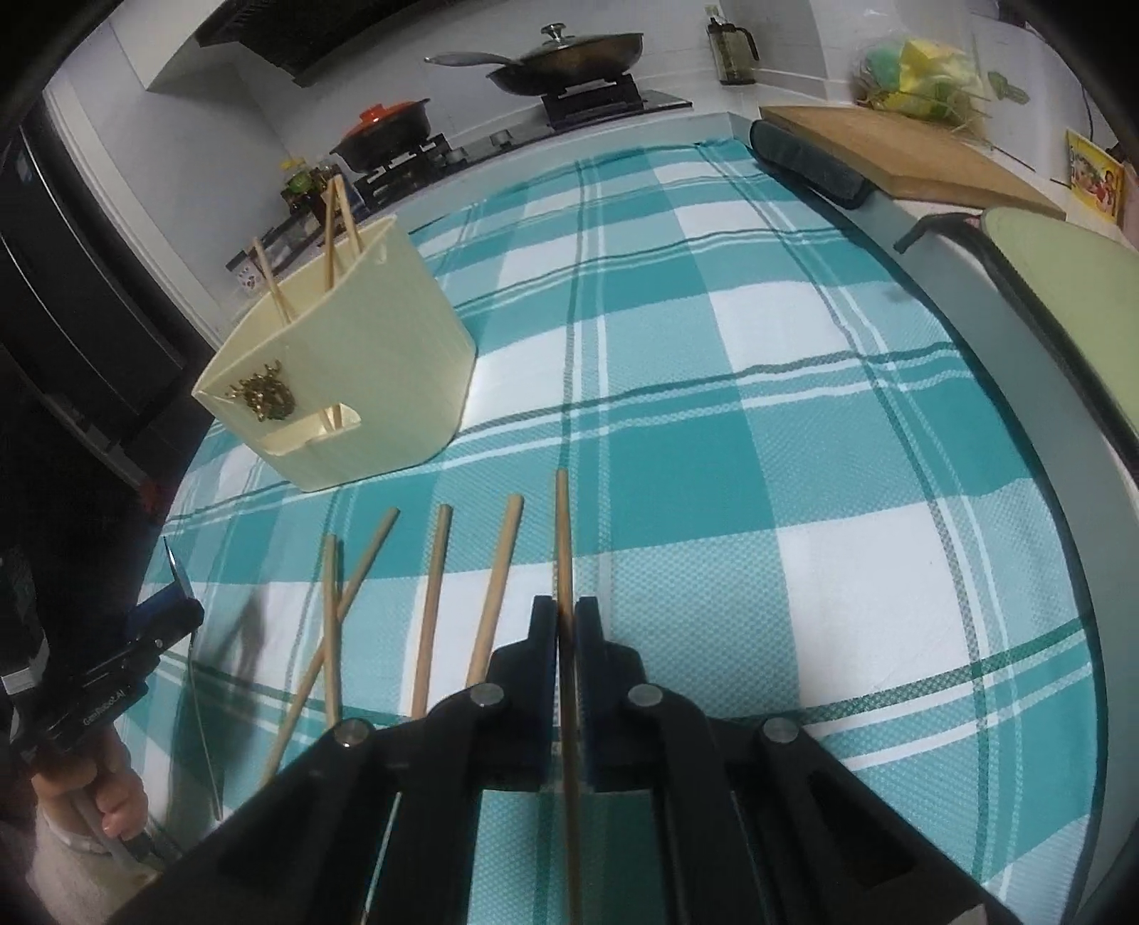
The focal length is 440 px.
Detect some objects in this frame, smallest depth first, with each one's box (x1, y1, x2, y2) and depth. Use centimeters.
- teal plaid tablecloth: [122, 141, 1098, 925], 17.3 cm
- cream plastic basket: [193, 216, 476, 492], 21.0 cm

